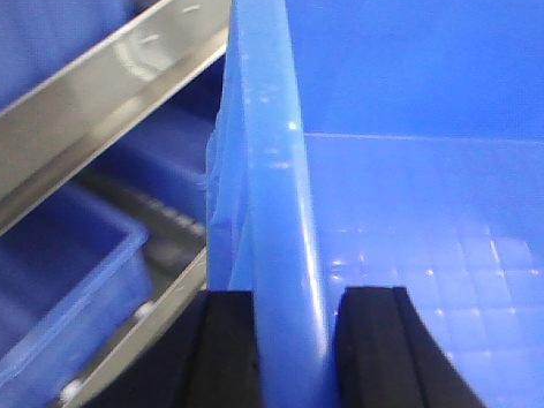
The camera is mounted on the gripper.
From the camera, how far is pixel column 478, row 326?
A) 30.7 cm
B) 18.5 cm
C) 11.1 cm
A
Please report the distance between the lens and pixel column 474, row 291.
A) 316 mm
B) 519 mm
A
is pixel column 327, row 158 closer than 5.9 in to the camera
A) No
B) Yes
A
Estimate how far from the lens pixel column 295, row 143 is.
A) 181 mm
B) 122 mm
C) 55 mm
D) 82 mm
B
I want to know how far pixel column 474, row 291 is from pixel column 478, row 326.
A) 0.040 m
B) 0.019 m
B
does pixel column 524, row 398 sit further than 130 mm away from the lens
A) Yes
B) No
A
